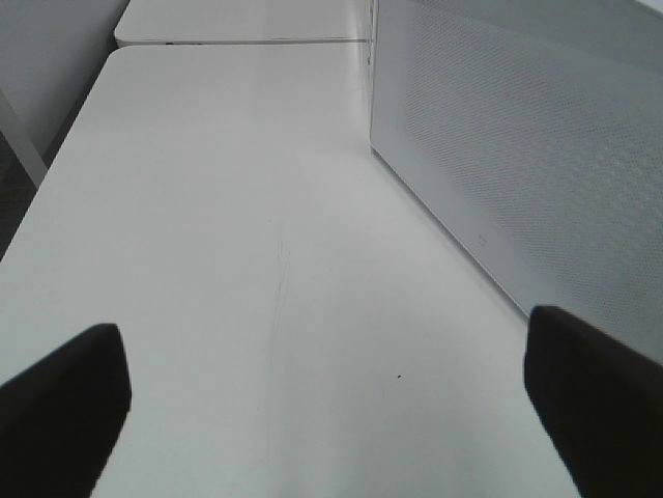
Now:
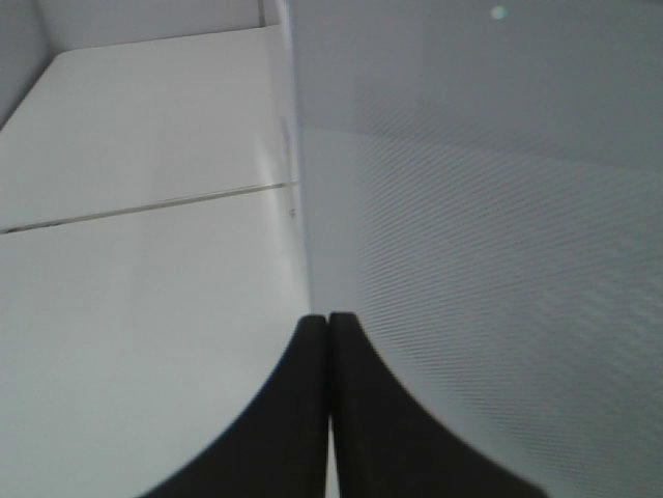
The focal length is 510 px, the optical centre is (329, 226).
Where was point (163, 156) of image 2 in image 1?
[276, 4]
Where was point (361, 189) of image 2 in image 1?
[411, 34]
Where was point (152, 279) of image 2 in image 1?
[266, 91]
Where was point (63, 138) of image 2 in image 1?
out of view
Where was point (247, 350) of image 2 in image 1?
[324, 141]
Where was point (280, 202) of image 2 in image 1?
[360, 53]
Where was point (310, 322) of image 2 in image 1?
on the gripper
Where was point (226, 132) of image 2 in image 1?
out of view
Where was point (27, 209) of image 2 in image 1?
[178, 30]
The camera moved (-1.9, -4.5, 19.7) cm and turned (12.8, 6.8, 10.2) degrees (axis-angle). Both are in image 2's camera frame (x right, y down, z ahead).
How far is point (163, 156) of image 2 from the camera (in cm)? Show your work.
Same point in image 1: (276, 4)
Lens distortion: small
Without the rotation = (276, 4) rotated by (-12.8, -6.8, -10.2) degrees = (192, 143)
Parallax in x = 192 - 163 = 29 px
Pixels from centre = 192 - 329 = -137 px
Depth = (focal length * move right - pixels from centre * move ahead) / parallax = (510 * (-1.9) - (-137) * 19.7) / 29 = (-969 - (-2698.9)) / 29 = 1729.9 / 29 = 59.7 cm
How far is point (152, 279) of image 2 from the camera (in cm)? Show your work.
Same point in image 1: (266, 91)
Lens distortion: small
Without the rotation = (266, 91) rotated by (-12.8, -6.8, -10.2) degrees = (193, 224)
Parallax in y = 224 - 279 = -55 px
Pixels from centre = 224 - 226 = -2 px
Depth = (focal length * move down - pixels from centre * move ahead) / parallax = (510 * (-4.5) - (-2) * 19.7) / (-55) = (-2295 - (-39.4)) / (-55) = -2255.6 / (-55) = 41.0 cm
